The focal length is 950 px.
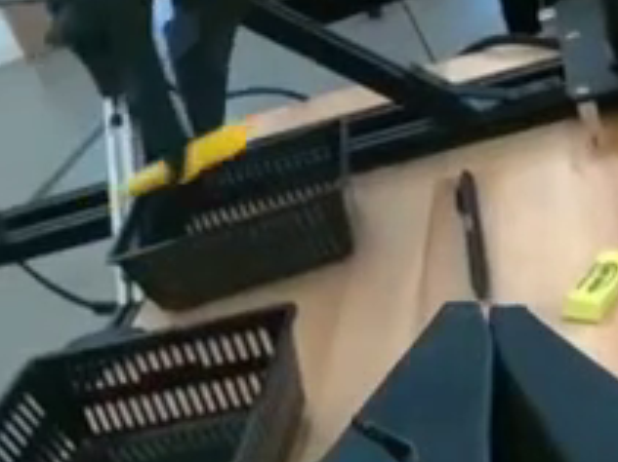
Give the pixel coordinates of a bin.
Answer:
[241, 217]

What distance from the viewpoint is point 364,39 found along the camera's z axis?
40.55 inches

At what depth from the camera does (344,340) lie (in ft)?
1.70

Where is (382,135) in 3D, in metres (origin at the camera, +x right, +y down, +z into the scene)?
(0.055, -0.070, 0.689)

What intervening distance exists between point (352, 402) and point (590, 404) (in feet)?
1.31

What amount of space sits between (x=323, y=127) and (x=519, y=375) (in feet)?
1.91

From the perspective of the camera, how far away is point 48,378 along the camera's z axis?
0.52 metres

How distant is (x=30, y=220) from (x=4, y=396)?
1.109 ft

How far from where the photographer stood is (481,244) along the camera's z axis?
54.3cm

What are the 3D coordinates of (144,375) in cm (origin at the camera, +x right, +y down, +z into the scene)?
(-8.2, 7.3, 50.1)

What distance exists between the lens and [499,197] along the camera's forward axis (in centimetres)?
58.4

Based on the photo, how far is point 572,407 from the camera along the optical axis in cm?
7.7

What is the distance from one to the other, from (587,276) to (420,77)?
236mm

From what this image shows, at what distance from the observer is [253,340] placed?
47.0 centimetres

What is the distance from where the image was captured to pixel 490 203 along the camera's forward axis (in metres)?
0.58
